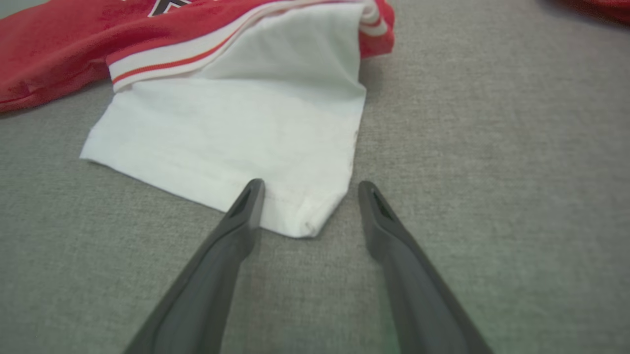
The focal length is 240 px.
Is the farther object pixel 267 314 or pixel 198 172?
pixel 198 172

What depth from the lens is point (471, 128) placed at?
0.332 feet

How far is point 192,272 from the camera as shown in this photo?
6.5cm

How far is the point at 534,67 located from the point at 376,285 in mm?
132

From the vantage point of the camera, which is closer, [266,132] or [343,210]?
[343,210]

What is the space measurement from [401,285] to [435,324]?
0.040ft

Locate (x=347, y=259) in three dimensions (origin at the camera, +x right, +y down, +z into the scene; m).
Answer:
(0.012, 0.029, 0.083)

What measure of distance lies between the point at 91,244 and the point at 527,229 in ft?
0.549

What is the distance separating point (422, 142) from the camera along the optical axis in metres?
0.101

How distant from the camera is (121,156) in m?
0.120

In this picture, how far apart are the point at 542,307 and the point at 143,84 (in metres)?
0.202

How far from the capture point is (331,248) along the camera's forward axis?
0.085m

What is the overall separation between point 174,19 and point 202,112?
59 mm

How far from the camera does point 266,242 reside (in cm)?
8.8

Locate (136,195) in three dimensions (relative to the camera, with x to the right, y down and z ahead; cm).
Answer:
(-7.8, 0.9, 10.4)

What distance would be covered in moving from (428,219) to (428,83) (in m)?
0.069

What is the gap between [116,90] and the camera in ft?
0.447

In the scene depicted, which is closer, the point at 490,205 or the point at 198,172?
the point at 490,205

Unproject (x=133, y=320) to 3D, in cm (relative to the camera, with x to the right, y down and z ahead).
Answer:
(-6.5, 5.3, 8.4)

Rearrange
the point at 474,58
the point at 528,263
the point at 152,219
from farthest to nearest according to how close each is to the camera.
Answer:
the point at 474,58 → the point at 152,219 → the point at 528,263

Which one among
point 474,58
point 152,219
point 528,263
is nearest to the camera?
point 528,263

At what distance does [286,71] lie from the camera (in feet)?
0.394

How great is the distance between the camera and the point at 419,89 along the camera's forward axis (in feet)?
0.377
